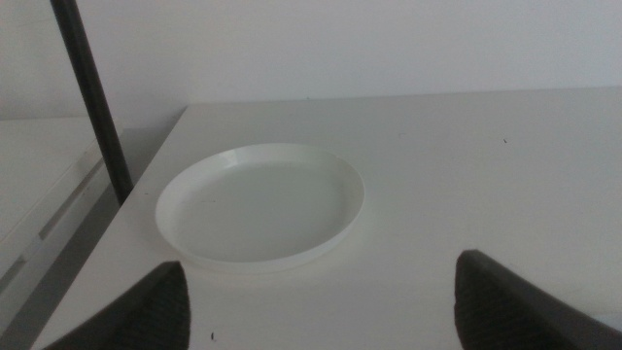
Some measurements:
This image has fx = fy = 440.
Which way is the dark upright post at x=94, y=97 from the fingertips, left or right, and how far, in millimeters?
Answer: 222 mm left.
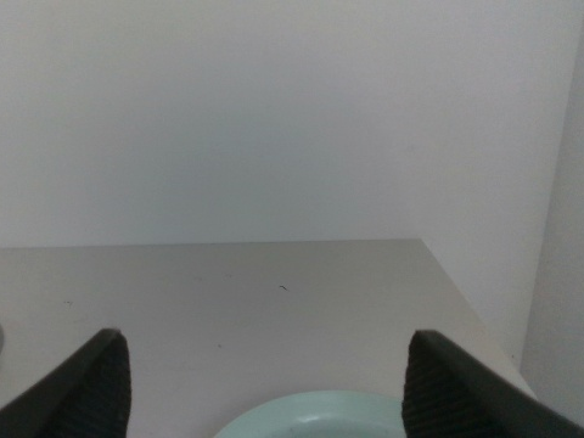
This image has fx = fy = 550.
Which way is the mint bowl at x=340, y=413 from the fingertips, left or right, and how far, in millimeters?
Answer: 58 mm right.
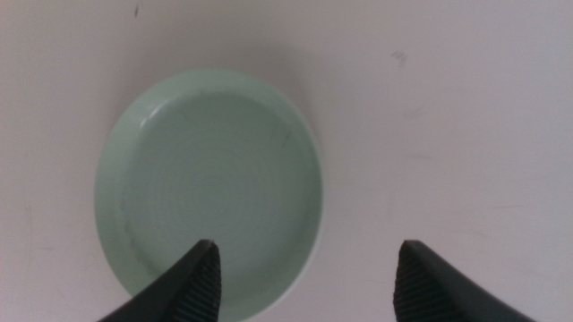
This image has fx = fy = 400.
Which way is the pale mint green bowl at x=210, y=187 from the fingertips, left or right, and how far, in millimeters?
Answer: 67 mm left.
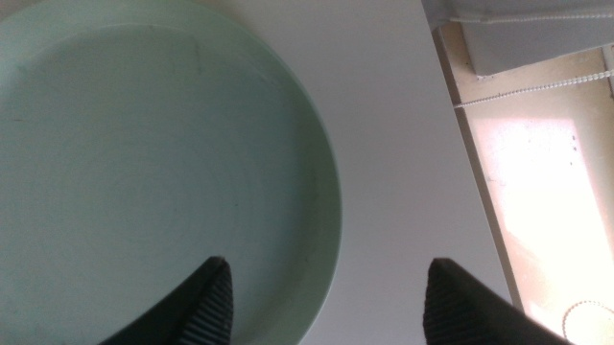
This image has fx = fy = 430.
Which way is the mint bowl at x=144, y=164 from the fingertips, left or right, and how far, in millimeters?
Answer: 81 mm left.
